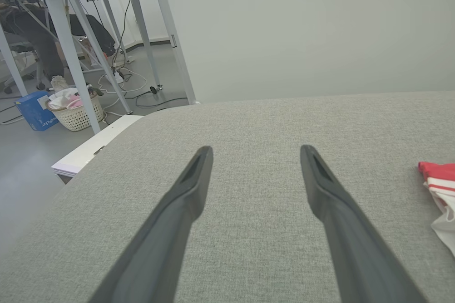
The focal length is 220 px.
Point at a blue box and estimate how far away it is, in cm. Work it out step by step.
Location: (40, 118)
Endpoints: (29, 94), (44, 129)
Apparent size = sqrt((44 - 29)^2 + (129 - 94)^2) = 38 px
Physical size: about 22.3 cm
Depth = focal length * physical size / apparent size = 220 * 22.3 / 38 = 129.1 cm
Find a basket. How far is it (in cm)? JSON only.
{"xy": [72, 117], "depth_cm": 120.5}
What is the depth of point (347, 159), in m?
0.26
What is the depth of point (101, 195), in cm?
28.0
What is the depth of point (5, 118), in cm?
173.9
